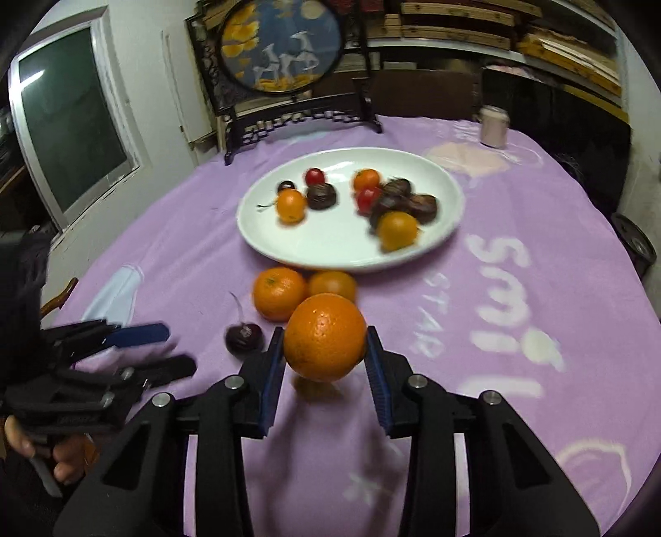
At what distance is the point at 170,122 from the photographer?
1.065 m

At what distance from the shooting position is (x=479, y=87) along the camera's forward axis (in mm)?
766

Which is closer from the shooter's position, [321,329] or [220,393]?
[220,393]

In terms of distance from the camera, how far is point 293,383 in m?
0.164

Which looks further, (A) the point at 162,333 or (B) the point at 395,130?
(B) the point at 395,130

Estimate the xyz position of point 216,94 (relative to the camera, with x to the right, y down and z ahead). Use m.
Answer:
(-0.280, -0.440, 0.480)

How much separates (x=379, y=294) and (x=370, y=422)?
0.342 ft

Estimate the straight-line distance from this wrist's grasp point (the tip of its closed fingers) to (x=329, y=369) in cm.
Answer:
2.8

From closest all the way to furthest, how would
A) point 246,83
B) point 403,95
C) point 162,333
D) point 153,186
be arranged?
point 162,333, point 246,83, point 403,95, point 153,186

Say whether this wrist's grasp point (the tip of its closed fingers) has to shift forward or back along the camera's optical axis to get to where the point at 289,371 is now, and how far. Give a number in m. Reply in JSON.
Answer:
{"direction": "forward", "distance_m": 0.042}

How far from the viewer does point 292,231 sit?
276mm

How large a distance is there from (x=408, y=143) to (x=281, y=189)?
31.2 centimetres

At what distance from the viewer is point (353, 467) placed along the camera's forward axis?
0.379 ft

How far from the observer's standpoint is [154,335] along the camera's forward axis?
0.566 feet

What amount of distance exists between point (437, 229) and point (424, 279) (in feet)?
0.178

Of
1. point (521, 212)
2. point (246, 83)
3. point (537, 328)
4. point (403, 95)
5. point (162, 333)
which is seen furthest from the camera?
point (403, 95)

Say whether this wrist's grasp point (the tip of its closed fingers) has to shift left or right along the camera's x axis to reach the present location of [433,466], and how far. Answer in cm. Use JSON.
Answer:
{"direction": "right", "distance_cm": 2.3}

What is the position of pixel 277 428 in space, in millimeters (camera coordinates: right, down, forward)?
(-33, 104, 140)

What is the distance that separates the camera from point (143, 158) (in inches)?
40.47

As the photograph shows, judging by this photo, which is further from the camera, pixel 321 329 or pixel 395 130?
pixel 395 130

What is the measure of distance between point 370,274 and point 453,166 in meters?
0.276

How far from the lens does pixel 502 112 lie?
1.187 feet

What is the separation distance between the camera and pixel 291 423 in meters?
0.142

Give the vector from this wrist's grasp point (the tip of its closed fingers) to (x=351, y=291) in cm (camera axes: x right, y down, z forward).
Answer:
(1.7, -2.1, 5.6)

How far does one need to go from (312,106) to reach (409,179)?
386 millimetres

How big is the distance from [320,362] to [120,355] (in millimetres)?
238

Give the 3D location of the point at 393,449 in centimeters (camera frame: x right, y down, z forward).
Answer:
(3.9, 10.7, 12.1)
